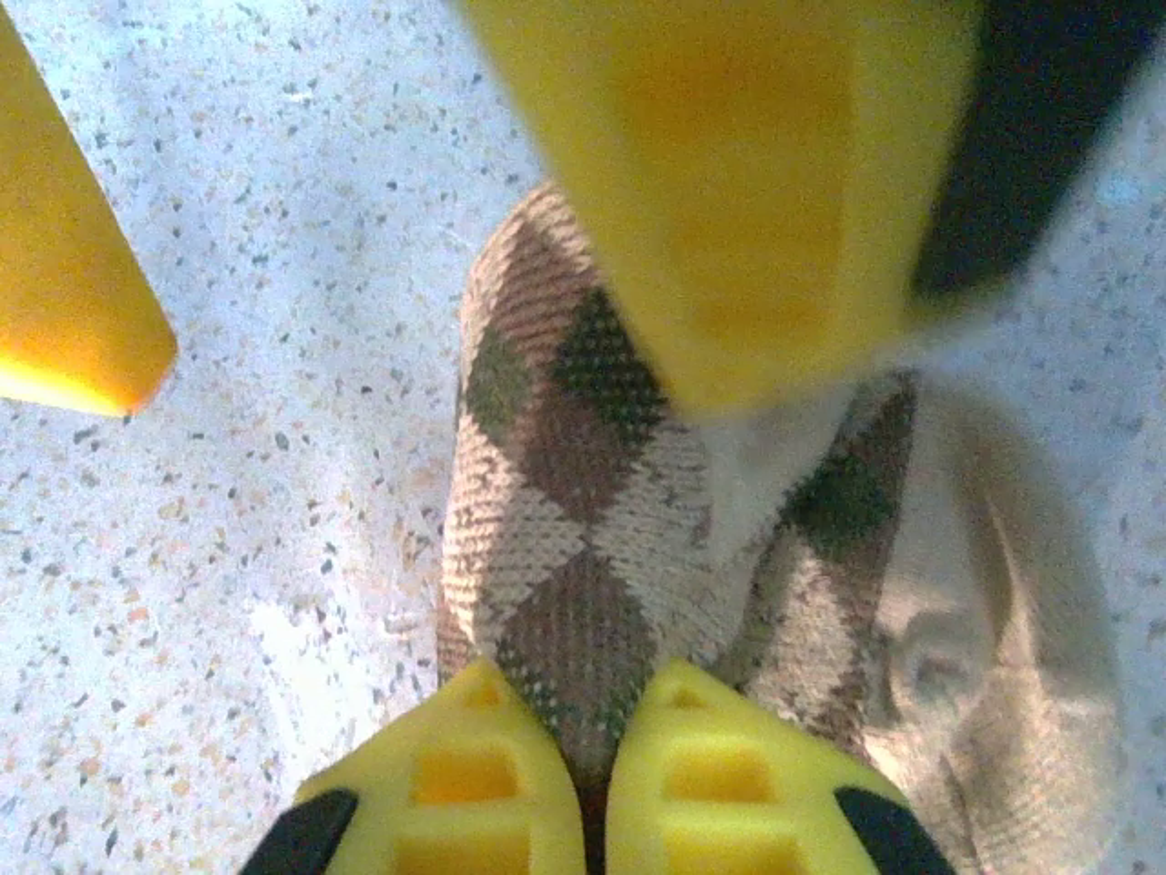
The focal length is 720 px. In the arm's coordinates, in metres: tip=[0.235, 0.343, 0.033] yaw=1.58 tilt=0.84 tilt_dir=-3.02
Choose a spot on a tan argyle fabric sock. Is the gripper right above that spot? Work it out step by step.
Tan argyle fabric sock: at (864, 555)
Spot straight below the gripper: (615, 713)
Gap right in the image ≈ 0.042 m
Gap up in the image ≈ 0.024 m
Image right, in the arm's axes = (cos(yaw), sin(yaw)) = (cos(1.58), sin(1.58)) = (-0.009, 1.000)
Image up, in the arm's axes = (-sin(yaw), cos(yaw)) = (-1.000, -0.009)
Move = gap right × image right + gap up × image up = 0.042 × (-0.009, 1.000) + 0.024 × (-1.000, -0.009) = (-0.024, 0.042) m
New position = tip + move = (0.235, 0.343) + (-0.024, 0.042) = (0.211, 0.385) m
Distance to move = √((-0.024)² + 0.042²) = 0.048 m
Lined up (within 0.02 m)? 0.048 ≥ 0.02, so no
